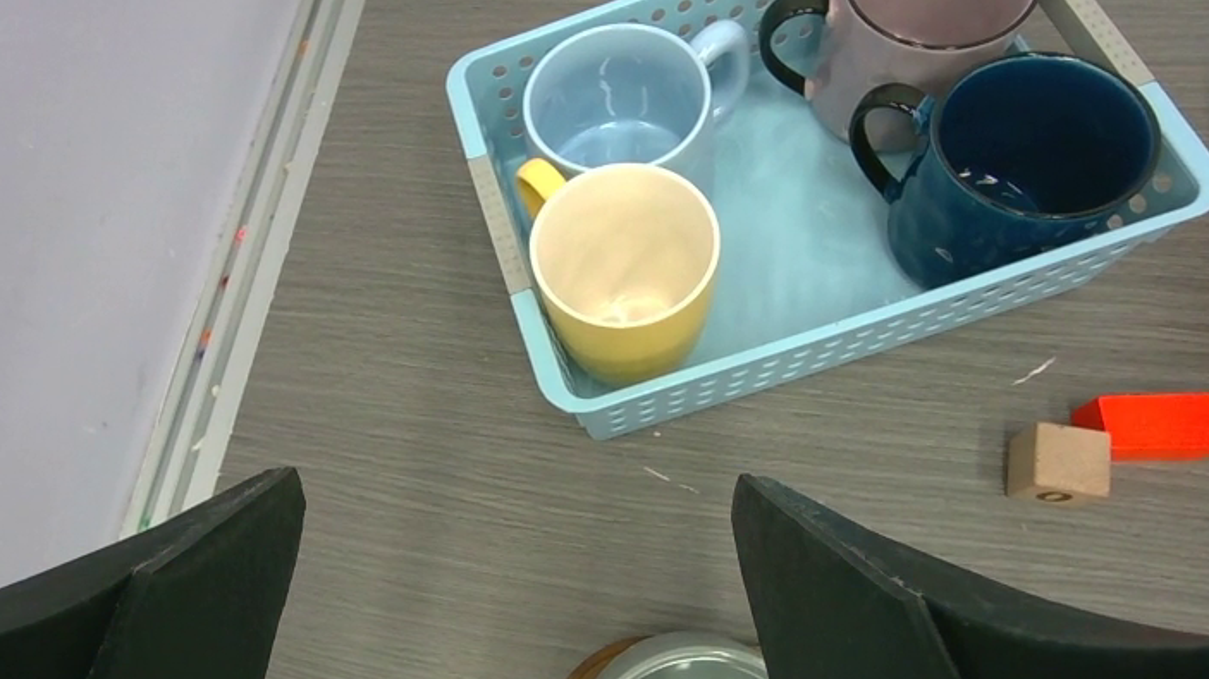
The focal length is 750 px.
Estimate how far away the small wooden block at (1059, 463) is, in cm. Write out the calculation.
True size ≈ 3.5 cm
Edges: (1057, 502), (1061, 427)
Apparent size = sqrt((1061 - 1057)^2 + (502 - 427)^2) = 75 px
Distance from the camera = focal length * true size / apparent size = 750 * 3.5 / 75 = 35.0 cm
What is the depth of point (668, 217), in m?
0.32
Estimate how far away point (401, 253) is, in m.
0.45
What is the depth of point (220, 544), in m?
0.11
